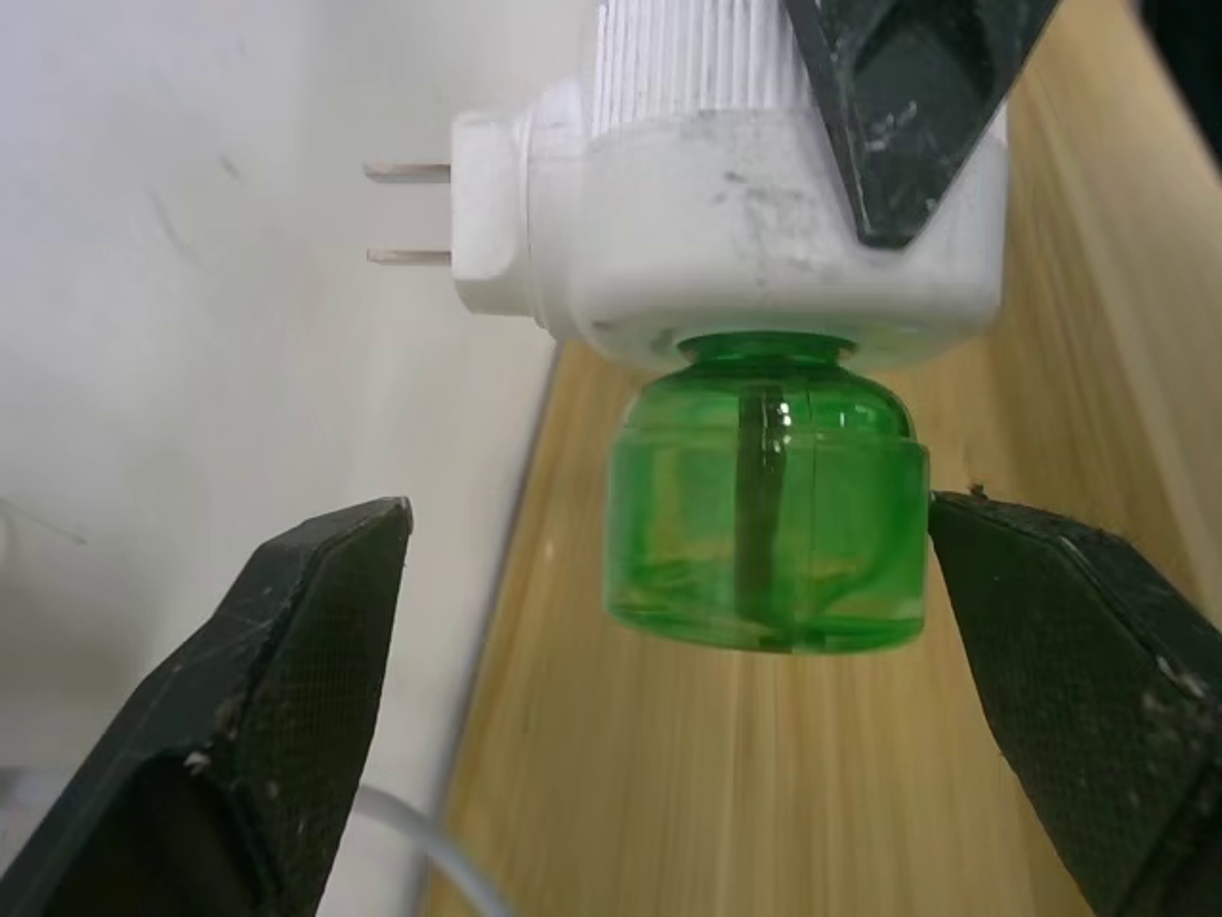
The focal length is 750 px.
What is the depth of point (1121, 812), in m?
0.065
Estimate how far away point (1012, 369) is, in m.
0.261
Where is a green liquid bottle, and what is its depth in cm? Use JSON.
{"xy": [770, 482], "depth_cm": 8.2}
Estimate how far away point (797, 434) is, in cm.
8.1
